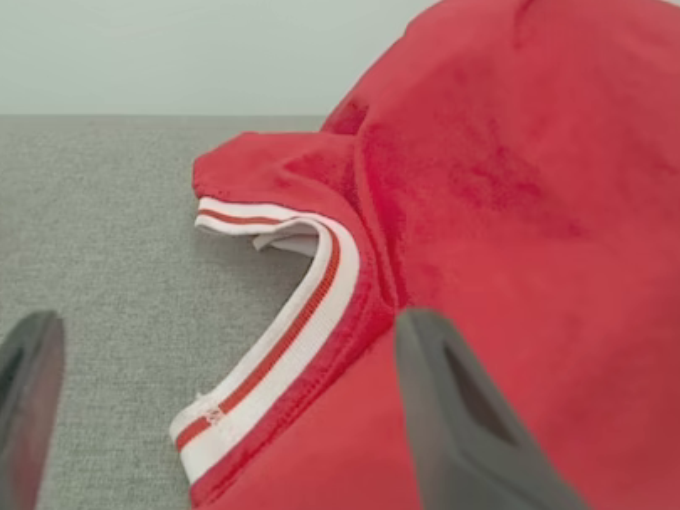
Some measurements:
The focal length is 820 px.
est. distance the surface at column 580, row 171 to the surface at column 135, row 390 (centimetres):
16
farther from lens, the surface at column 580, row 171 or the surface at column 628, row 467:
surface at column 580, row 171
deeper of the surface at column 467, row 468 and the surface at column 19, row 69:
surface at column 19, row 69
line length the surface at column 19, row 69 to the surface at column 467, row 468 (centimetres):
61
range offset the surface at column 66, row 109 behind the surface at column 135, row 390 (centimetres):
38
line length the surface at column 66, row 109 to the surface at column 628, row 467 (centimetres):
53
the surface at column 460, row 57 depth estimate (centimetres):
28
